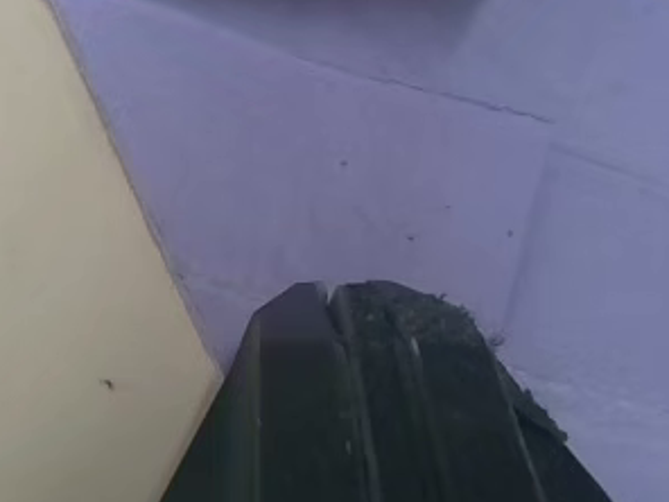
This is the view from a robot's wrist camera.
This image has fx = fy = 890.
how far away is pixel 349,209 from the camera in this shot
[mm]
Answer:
103 millimetres
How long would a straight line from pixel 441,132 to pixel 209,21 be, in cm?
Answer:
3.1 centimetres
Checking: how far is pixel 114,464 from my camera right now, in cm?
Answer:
9.1 centimetres
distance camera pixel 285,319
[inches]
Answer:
3.1 inches
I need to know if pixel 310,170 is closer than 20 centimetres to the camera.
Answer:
yes
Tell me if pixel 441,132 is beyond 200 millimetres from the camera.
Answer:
no
